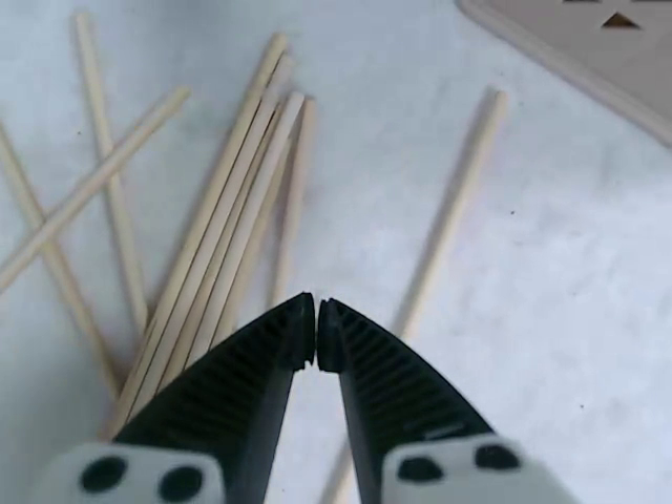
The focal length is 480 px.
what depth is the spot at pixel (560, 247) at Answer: about 186 mm
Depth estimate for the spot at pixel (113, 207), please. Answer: about 188 mm
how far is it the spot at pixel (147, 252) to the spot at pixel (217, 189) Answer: about 37 mm
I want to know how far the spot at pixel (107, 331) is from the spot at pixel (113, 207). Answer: about 48 mm
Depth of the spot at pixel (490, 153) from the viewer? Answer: about 190 mm
